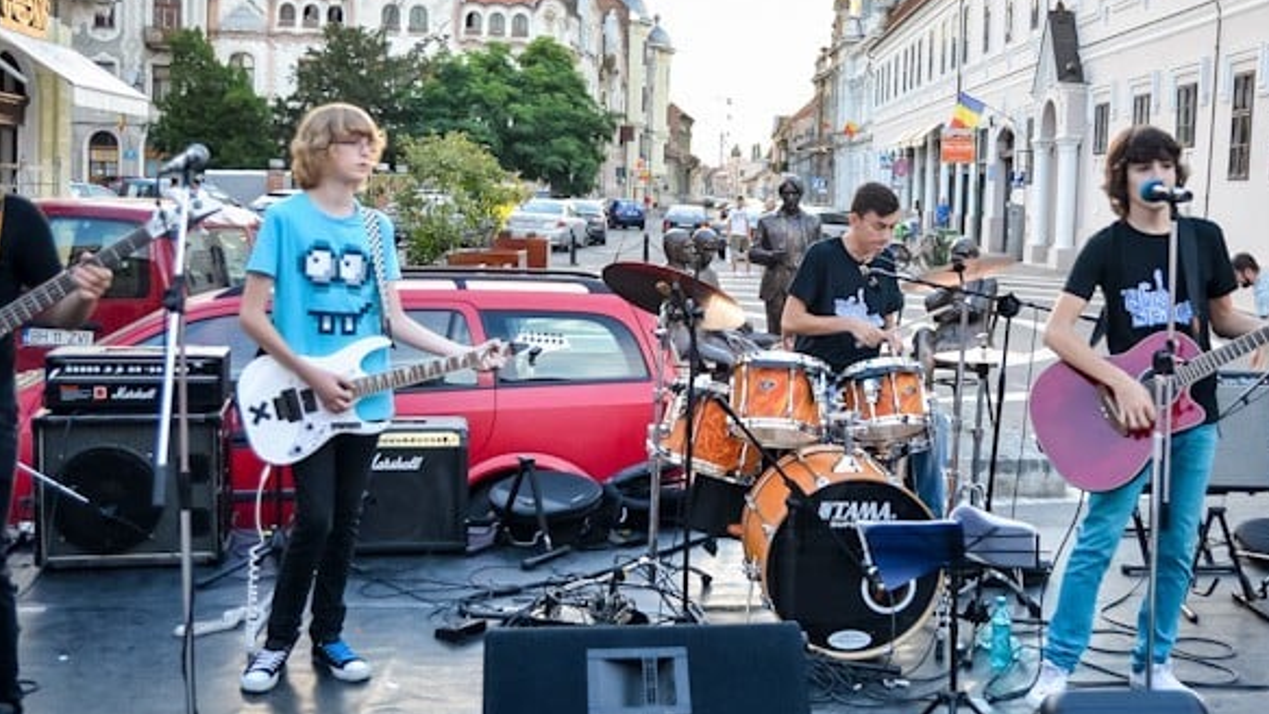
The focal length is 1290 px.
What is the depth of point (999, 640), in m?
5.410
